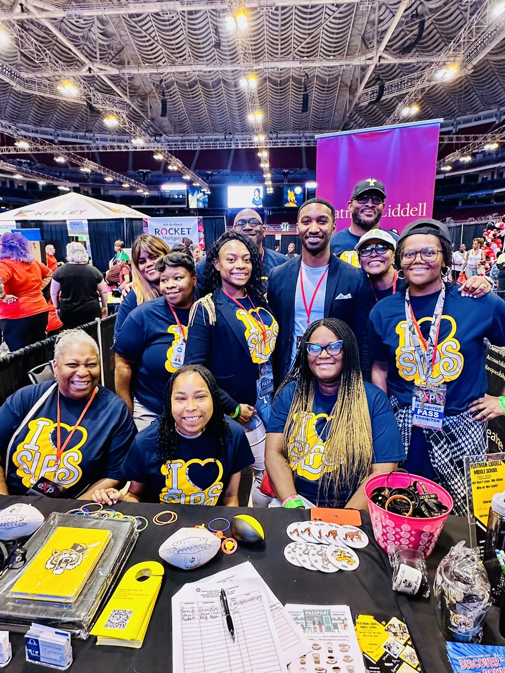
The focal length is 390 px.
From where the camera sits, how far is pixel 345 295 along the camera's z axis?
7.11ft

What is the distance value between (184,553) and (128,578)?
14 cm

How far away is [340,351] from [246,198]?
17149mm

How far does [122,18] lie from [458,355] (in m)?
8.35

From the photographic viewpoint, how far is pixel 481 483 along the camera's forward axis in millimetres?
1029

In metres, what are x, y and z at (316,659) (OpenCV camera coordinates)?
(0.13, 0.65, 0.79)

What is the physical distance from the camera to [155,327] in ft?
6.92

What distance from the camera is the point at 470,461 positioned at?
1.04 meters

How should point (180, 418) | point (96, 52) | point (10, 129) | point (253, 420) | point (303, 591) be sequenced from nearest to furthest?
1. point (303, 591)
2. point (180, 418)
3. point (253, 420)
4. point (96, 52)
5. point (10, 129)

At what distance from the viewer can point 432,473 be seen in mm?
1706

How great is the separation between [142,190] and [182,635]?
23.8 m

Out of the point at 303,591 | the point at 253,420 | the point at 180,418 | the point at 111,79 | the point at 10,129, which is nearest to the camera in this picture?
the point at 303,591

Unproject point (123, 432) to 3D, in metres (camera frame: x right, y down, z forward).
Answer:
(-0.55, 0.41, 1.68)

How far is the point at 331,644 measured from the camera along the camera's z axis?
817mm

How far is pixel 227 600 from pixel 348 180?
3.07 m

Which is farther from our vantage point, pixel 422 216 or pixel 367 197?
pixel 422 216

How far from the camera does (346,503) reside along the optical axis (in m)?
1.49

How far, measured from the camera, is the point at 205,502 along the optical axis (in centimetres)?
148

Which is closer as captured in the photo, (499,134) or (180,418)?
(180,418)

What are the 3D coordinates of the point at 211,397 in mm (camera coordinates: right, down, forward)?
(-159, 235, 1517)

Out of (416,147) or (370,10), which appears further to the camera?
(370,10)

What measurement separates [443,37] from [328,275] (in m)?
8.39

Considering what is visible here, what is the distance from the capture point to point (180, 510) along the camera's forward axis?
1255 mm
